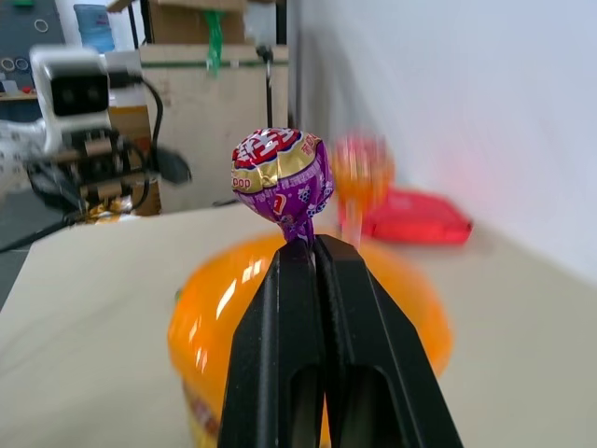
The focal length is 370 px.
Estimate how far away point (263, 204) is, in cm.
10.0
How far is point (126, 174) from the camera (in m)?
0.29
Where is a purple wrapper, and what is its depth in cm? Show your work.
Location: (283, 175)
Opposite edges: (232, 160), (328, 199)
Apparent size = √((328 - 232)² + (199 - 160)²) = 104 px
Real size ≈ 2.9 cm
Distance from the camera = focal length × real size / apparent size = 370 × 2.9 / 104 = 10.3 cm
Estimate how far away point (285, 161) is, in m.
0.10
